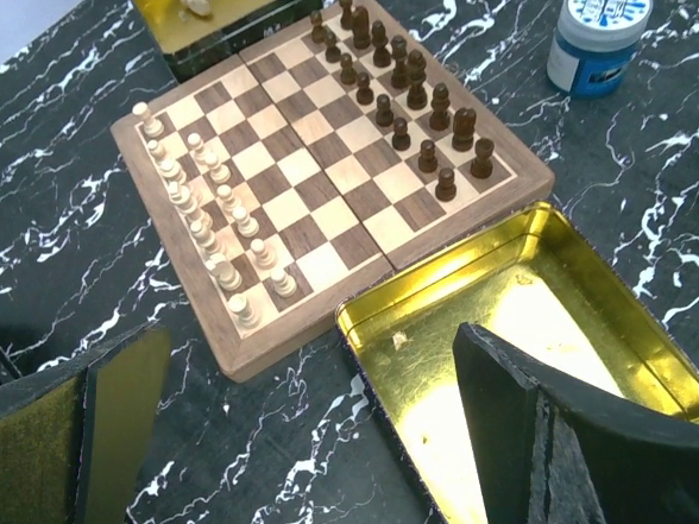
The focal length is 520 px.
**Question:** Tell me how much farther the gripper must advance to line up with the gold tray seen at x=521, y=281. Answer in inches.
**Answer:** I'd say 6.1in.

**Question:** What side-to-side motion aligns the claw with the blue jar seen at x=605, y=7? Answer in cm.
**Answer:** Roughly 22.0cm to the right for the blue jar seen at x=605, y=7.

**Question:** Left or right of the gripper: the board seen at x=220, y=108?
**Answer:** The answer is left.

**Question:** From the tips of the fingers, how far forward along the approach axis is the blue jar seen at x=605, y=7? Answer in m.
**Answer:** That'd be 0.323m.

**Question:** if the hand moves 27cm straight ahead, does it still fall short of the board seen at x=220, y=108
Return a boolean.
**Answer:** true

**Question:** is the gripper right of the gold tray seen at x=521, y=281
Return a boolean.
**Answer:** false

